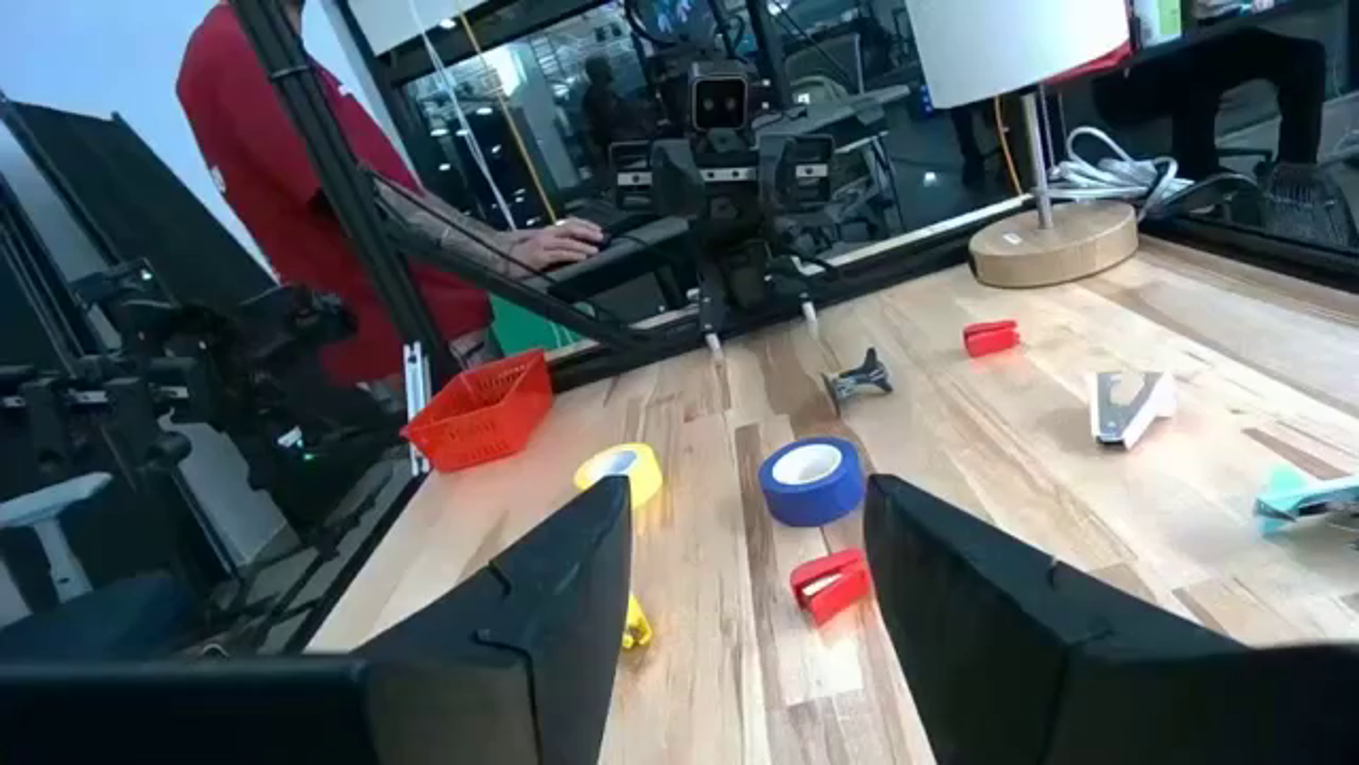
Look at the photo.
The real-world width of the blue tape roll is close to 5.8 cm.
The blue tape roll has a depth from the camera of 43.3 cm.
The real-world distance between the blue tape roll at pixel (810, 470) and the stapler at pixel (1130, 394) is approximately 20.1 cm.
